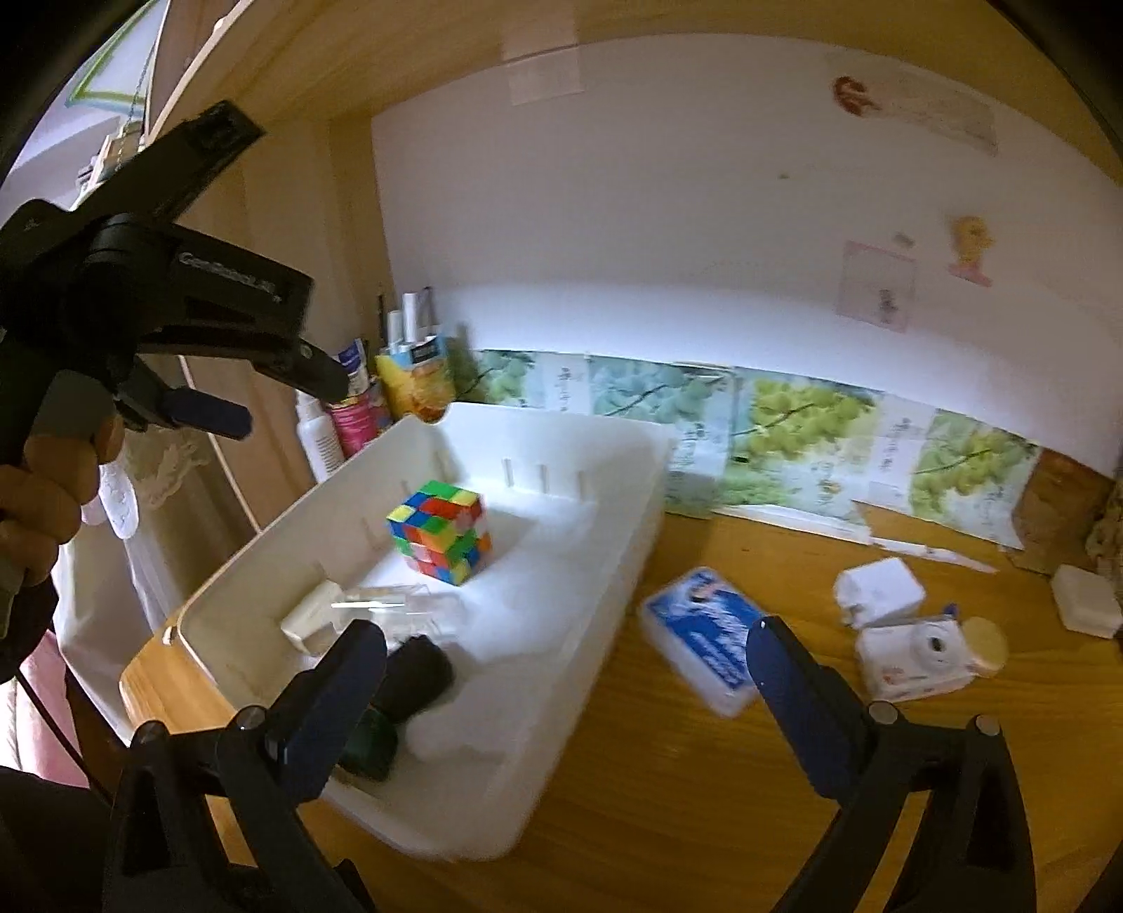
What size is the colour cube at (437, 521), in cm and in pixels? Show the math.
Actual span ≈ 7.5 cm
Opposite edges: (415, 493), (475, 569)
Span in pixels = √((475 − 415)² + (569 − 493)²) = 97 px
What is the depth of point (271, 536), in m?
0.258
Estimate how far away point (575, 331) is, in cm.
43.1
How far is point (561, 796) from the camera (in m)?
0.189
